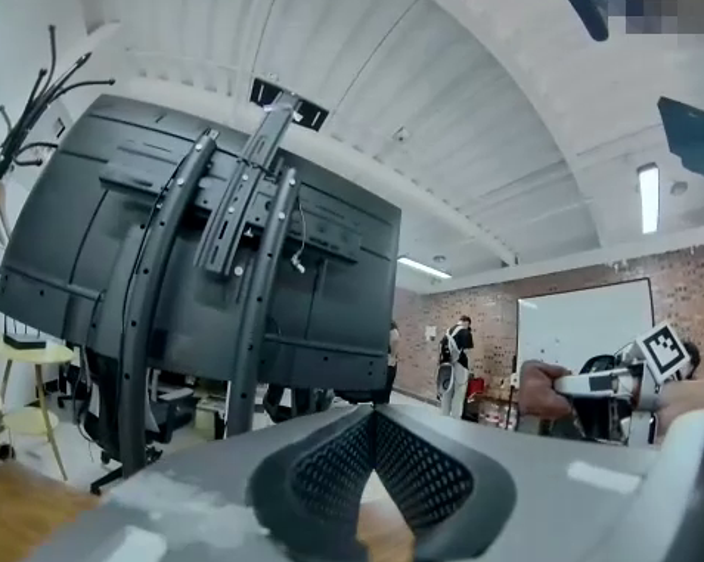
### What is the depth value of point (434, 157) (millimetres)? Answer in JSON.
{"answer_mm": 1979}

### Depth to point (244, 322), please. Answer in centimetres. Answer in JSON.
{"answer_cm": 39.6}

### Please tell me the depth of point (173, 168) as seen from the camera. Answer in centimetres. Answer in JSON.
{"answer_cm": 40.6}

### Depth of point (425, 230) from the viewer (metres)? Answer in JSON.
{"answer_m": 3.285}

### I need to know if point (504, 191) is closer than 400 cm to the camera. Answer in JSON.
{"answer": true}

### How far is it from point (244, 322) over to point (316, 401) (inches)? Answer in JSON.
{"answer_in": 78.8}

